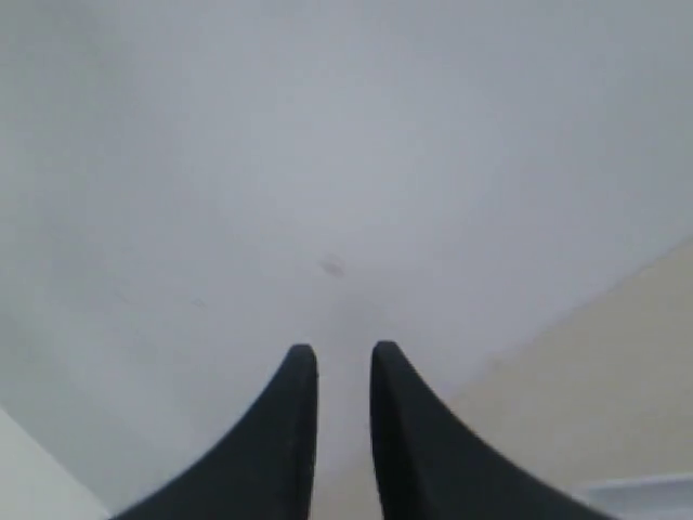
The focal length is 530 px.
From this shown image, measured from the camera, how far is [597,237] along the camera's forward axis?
0.626m

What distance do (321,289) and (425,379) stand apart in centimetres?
19.3

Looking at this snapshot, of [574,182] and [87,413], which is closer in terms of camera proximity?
[574,182]

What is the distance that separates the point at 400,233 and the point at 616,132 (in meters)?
0.268

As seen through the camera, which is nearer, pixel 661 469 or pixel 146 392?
pixel 661 469

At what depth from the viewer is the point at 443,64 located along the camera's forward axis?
0.608 m

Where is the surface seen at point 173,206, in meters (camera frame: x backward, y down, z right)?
(-0.752, -0.043, -0.240)

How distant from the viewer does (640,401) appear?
491mm

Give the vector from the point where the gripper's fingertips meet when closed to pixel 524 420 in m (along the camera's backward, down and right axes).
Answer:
(-0.469, 0.170, 0.198)

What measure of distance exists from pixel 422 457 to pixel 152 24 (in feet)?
2.362

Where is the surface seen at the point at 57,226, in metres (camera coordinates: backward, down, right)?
(-0.818, -0.015, -0.435)

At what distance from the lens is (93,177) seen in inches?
30.33

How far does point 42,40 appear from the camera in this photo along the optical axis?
0.723 meters

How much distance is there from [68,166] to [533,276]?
2.160 ft

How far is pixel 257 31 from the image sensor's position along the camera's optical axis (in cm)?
64.9

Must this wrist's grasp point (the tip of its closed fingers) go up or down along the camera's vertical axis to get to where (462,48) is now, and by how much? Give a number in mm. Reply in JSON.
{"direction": "up", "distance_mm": 242}

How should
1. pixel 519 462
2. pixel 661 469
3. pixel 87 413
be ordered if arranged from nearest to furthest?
pixel 661 469 → pixel 519 462 → pixel 87 413

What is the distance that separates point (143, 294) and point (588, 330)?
2.042 feet

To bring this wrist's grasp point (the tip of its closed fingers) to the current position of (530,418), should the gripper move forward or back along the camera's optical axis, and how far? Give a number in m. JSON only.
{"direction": "forward", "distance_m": 0.467}

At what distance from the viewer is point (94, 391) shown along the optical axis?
926 millimetres

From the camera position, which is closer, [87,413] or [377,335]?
[377,335]

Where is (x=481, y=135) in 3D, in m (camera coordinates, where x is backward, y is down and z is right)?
(-0.622, -0.117, 0.158)

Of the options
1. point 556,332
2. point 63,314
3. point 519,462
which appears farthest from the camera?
point 63,314

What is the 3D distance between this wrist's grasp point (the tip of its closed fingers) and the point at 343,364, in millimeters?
671

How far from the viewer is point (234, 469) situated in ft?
0.226

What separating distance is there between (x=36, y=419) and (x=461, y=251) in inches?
33.64

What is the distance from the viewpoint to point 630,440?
1.514 ft
